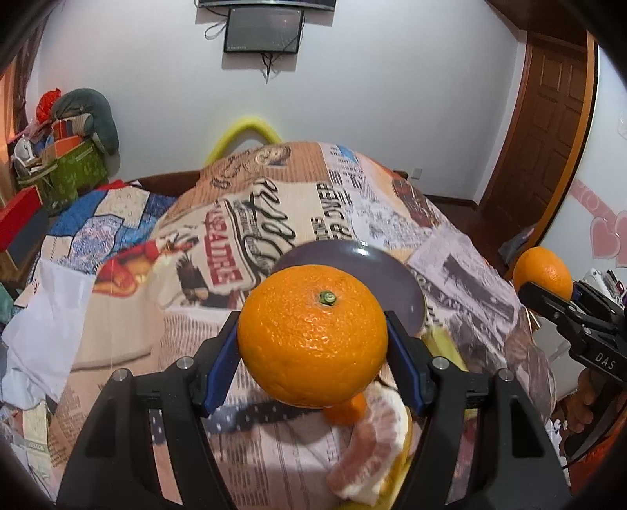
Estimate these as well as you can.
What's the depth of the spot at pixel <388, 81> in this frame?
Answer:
118.1 cm
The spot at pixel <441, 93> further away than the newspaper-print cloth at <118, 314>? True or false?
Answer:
true
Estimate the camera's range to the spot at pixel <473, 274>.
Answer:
37.5 cm
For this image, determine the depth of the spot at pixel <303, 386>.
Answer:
7.5 cm
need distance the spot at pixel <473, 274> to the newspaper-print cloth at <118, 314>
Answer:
56.3 cm
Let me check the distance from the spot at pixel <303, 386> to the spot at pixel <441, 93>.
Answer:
190.3 cm
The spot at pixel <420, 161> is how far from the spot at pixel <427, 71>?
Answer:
72.1 cm
